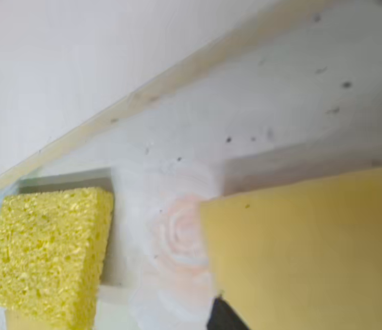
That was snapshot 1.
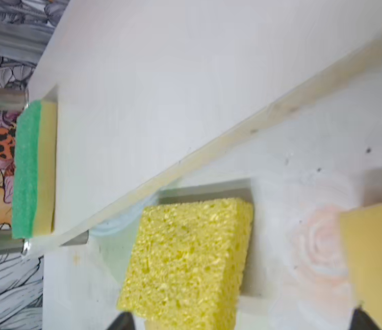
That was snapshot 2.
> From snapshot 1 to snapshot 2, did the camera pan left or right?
Left.
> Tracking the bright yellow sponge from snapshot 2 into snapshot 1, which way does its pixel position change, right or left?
Left.
